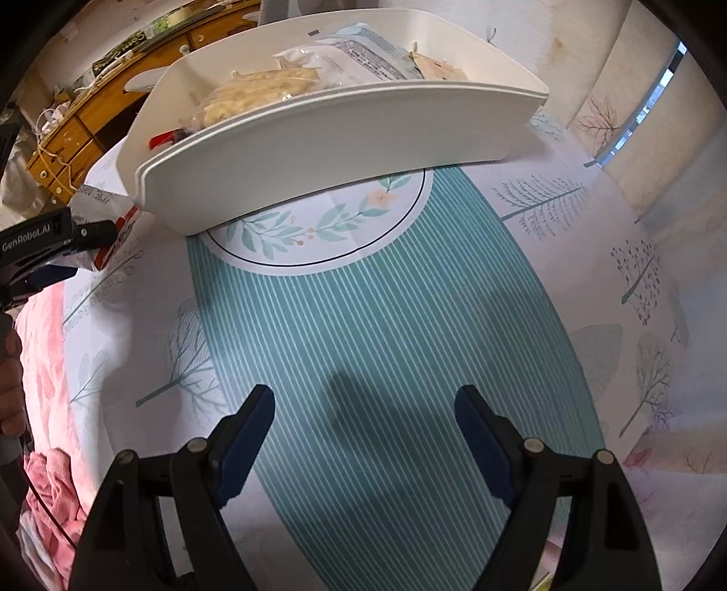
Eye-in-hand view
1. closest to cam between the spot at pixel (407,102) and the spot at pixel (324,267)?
That would be the spot at pixel (407,102).
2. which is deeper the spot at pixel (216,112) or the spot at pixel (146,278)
The farther one is the spot at pixel (146,278).
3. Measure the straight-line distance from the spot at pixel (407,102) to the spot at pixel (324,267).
11.7 centimeters or so.
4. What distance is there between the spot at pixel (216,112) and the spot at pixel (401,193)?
Roughly 15.5 centimeters.
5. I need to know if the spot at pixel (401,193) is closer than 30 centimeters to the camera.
Yep.
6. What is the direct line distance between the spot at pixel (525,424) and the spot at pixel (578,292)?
Close to 11.2 centimeters.
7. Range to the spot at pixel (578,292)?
Estimated at 17.3 centimeters.
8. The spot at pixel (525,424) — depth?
15.0 centimeters.
